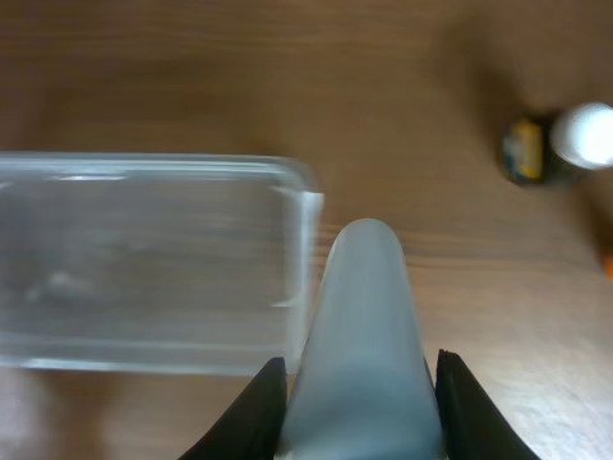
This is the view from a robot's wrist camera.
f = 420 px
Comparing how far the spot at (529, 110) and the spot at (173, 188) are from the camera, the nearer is the spot at (529, 110).
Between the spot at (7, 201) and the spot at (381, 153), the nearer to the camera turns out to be the spot at (381, 153).
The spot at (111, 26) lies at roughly 35.5 cm from the camera.
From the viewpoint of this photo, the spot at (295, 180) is 34.3 cm away.
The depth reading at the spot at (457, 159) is 32.1 cm.
